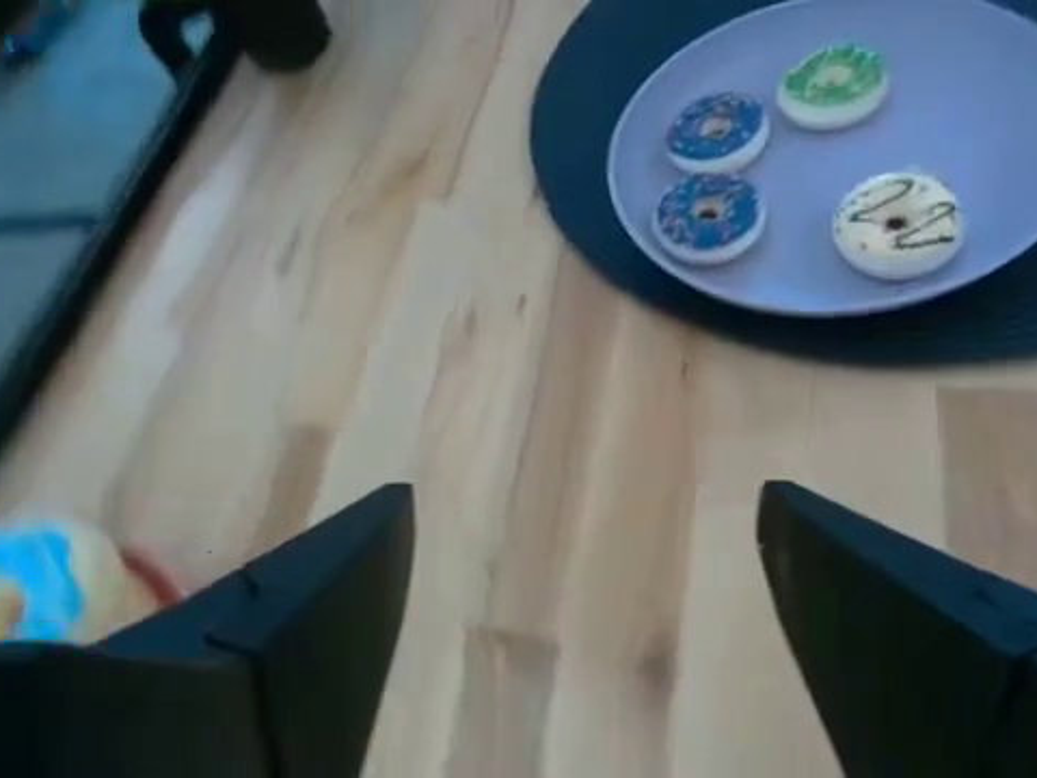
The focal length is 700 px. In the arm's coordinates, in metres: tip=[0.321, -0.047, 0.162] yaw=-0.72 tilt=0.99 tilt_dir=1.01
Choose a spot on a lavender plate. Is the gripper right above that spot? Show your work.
Lavender plate: pixel (1020, 109)
Where the gripper would land: (673, 722)
Gap right in the image: about 0.179 m
Gap up in the image: about 0.226 m
Image right, in the arm's axes = (cos(yaw), sin(yaw)) = (cos(-0.72), sin(-0.72)) = (0.752, -0.659)
Image up, in the arm's axes = (-sin(yaw), cos(yaw)) = (0.659, 0.752)
Move = gap right * image right + gap up * image up = 0.179 * (0.752, -0.659) + 0.226 * (0.659, 0.752) = (0.284, 0.052) m
Target = tip + move = (0.321, -0.047) + (0.284, 0.052) = (0.605, 0.005) m
Length of the move = sqrt(0.284^2 + 0.052^2) = 0.289 m
Lined up (within 0.02 m)? 0.289 >= 0.02, so no
